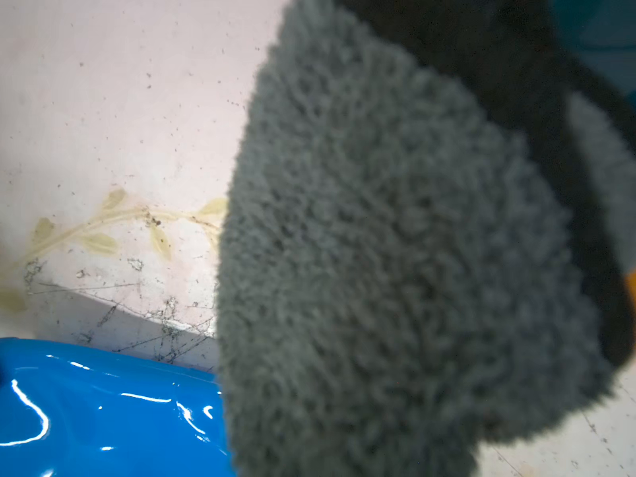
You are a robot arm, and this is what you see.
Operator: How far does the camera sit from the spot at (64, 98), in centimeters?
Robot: 20.8 cm
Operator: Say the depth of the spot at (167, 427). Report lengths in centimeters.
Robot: 19.5 cm
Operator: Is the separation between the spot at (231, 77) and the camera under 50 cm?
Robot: Yes
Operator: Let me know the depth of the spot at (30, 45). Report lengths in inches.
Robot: 8.3 in
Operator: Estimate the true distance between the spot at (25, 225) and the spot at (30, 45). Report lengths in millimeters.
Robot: 123 mm
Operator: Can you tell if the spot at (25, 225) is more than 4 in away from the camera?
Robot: Yes
